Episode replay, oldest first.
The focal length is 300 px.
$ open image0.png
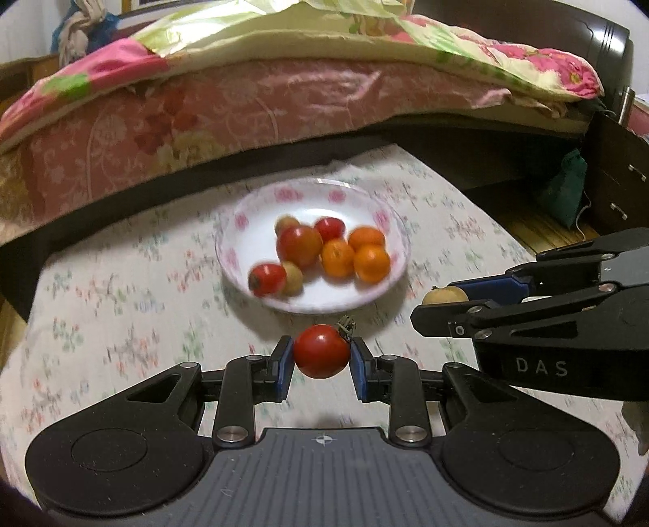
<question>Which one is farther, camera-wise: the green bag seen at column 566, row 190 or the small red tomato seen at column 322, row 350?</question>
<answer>The green bag.</answer>
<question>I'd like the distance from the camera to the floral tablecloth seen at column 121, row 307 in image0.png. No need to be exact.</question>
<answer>241 mm.</answer>
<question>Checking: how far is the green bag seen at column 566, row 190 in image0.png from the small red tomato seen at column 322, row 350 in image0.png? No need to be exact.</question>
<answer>1171 mm.</answer>
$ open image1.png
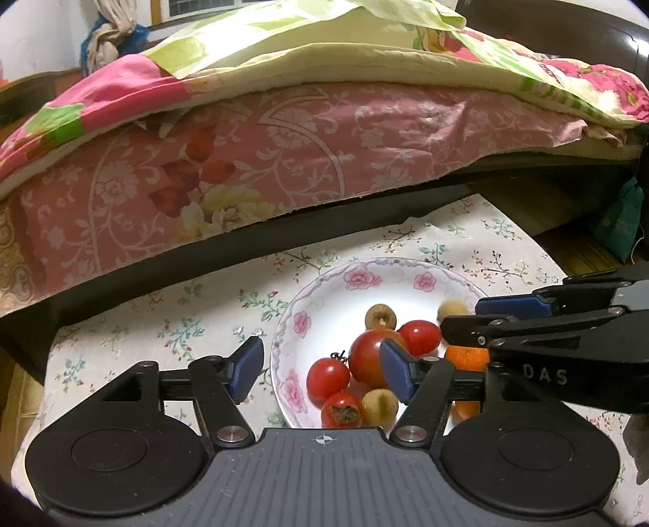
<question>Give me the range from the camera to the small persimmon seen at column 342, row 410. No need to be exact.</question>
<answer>161 mm.</answer>
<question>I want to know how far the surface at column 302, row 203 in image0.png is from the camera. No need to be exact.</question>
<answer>334 mm.</answer>
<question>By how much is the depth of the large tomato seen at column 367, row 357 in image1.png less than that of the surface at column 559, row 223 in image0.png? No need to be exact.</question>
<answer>713 mm.</answer>
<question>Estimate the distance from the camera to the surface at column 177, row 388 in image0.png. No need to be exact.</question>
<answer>76 mm.</answer>
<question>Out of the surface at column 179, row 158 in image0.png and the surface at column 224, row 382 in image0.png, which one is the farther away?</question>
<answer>The surface at column 179, row 158 in image0.png.</answer>
